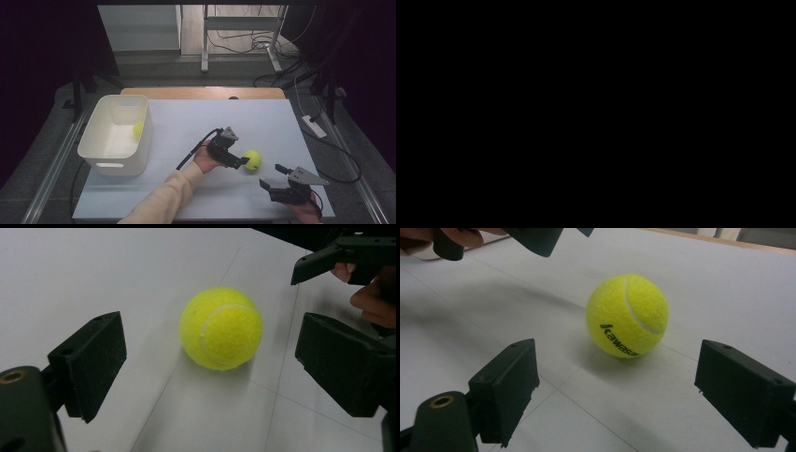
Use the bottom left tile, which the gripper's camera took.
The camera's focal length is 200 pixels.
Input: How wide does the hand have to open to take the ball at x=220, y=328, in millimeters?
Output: Best guess: 61 mm.
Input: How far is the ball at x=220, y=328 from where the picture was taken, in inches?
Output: It's roughly 5.4 in from the lens.
